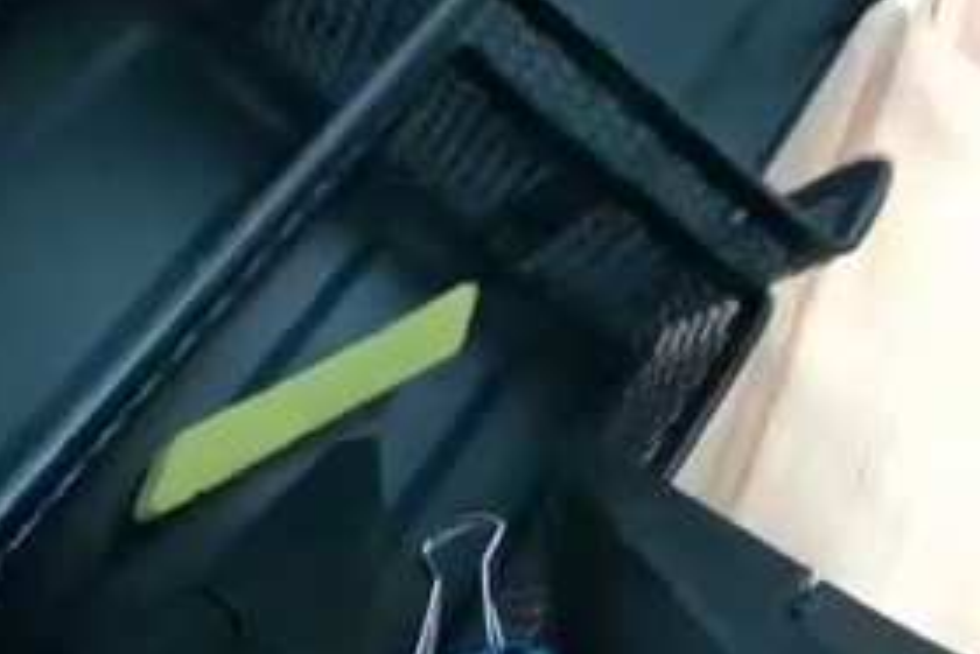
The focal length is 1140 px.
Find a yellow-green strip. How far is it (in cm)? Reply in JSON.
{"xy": [299, 400], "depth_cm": 15.6}
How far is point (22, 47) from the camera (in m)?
0.164
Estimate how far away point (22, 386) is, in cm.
14.9
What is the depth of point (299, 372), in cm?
16.1
